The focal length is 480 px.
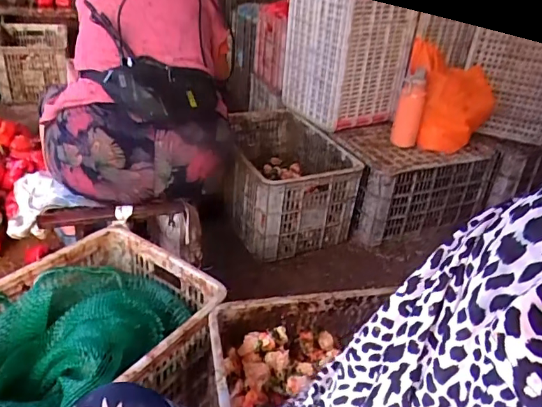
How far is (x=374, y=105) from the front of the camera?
172.0 cm

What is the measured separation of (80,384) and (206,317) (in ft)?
0.772

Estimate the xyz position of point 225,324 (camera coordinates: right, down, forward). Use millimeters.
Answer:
(-86, 229, 905)

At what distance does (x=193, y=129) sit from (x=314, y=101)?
774 mm

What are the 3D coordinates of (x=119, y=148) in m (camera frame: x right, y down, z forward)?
(-0.320, -0.115, 1.008)

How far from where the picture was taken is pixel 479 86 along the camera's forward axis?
160.3 cm

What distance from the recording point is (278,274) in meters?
1.497

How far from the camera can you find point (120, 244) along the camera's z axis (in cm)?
108.4

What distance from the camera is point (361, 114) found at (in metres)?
1.703

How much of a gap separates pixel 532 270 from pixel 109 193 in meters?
0.951

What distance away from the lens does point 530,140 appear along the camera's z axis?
168.5 centimetres

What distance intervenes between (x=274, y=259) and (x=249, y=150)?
44.9 centimetres

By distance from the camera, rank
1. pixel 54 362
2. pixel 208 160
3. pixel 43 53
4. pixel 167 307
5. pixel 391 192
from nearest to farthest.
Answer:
pixel 54 362 → pixel 167 307 → pixel 208 160 → pixel 391 192 → pixel 43 53

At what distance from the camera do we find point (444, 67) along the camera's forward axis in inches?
61.05

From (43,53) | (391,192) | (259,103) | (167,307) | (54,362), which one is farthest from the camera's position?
(259,103)

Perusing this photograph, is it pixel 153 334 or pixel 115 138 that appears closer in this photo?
pixel 153 334

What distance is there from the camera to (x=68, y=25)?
2.027 m

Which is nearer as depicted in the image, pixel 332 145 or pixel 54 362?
pixel 54 362

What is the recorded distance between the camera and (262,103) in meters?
2.103

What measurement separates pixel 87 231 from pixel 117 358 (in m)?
0.487

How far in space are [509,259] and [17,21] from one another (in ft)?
7.878

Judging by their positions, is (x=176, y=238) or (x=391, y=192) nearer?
(x=176, y=238)

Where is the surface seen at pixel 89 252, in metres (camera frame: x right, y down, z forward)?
(-0.396, 0.108, 1.043)
